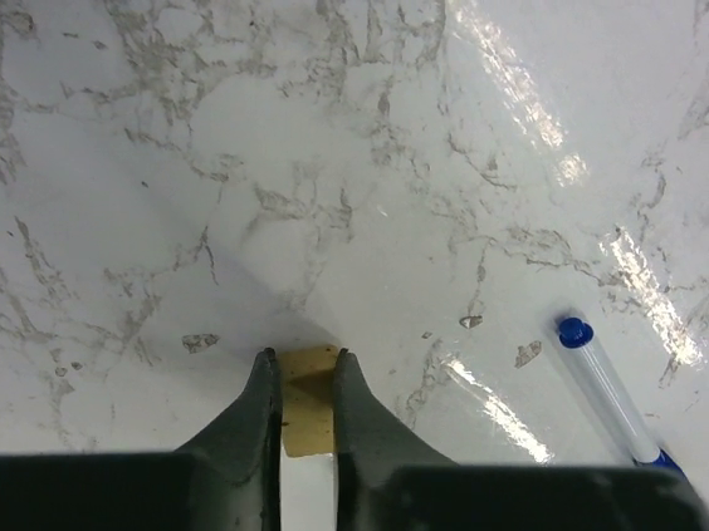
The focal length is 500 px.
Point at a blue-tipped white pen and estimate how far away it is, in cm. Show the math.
Location: (591, 364)
Endpoints: (597, 411), (626, 392)
Span in pixels = √((626 - 597)² + (411 - 392)²) = 35 px
Physical span ≈ 1.2 cm
Distance from the camera = focal length × physical span / span in pixels = 500 × 1.2 / 35 = 17.1 cm
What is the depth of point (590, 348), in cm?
15.7
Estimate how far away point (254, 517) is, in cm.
6.2
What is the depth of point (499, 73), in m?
0.117
